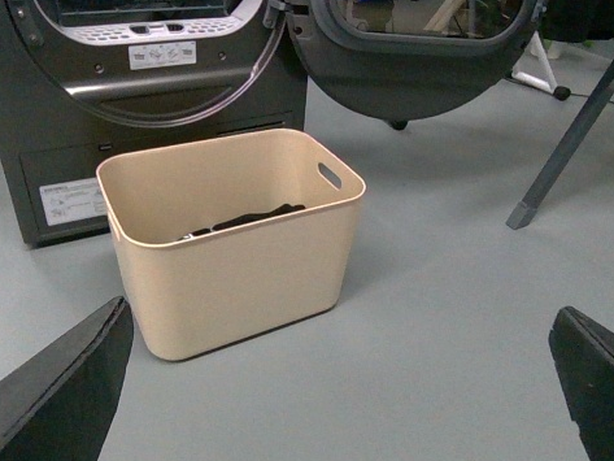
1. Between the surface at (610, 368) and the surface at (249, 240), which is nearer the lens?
the surface at (610, 368)
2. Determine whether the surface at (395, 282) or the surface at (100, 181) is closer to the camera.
the surface at (100, 181)
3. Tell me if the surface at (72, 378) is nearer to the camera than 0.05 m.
no
